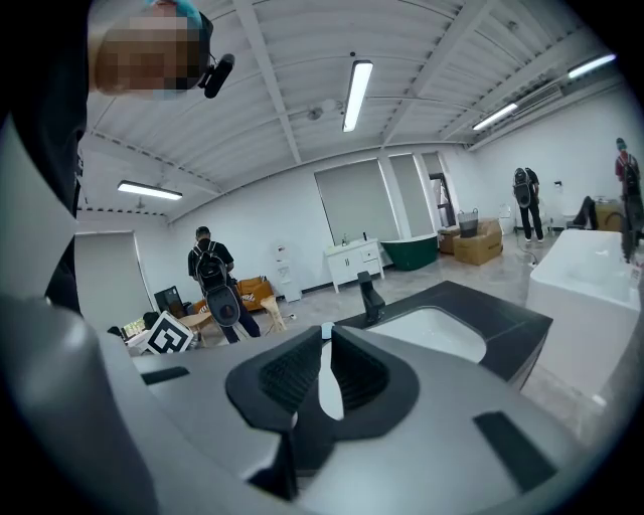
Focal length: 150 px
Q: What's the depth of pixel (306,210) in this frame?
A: 308.5 centimetres
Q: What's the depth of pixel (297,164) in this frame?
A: 279.6 centimetres
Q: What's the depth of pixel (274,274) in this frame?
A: 317.0 centimetres
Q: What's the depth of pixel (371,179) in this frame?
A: 310.5 centimetres
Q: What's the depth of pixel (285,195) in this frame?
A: 304.0 centimetres
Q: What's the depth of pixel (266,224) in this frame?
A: 307.5 centimetres
